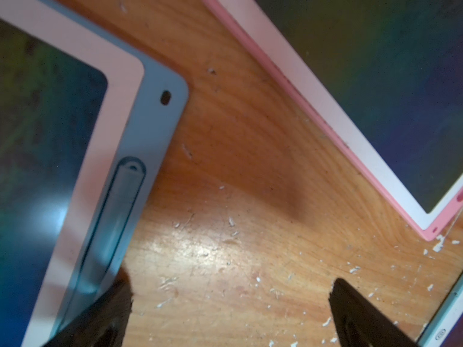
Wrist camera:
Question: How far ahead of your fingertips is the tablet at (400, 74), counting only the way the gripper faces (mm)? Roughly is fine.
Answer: 48

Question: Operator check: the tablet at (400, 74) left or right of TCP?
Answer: right

